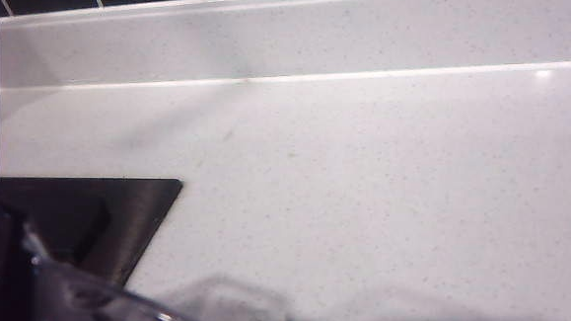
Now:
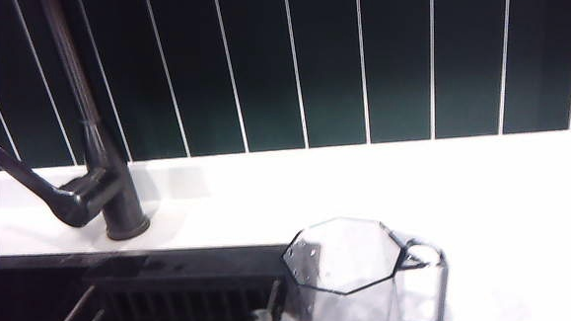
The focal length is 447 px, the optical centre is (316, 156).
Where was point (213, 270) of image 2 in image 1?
out of view
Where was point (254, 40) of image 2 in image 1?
out of view
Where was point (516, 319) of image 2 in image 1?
out of view
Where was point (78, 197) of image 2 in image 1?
out of view
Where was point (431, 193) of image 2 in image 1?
[429, 85]
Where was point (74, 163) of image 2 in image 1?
out of view
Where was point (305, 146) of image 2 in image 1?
out of view
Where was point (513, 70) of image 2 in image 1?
out of view
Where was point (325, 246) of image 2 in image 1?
out of view
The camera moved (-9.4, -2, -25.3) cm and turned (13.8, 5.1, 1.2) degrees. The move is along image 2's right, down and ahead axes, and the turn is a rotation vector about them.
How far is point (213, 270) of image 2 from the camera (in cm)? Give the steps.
In image 1: out of view, so can't triangulate
Depth by eye ≈ 44.6 cm
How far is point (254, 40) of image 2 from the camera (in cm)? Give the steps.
In image 1: out of view, so can't triangulate
Depth by eye ≈ 51.2 cm
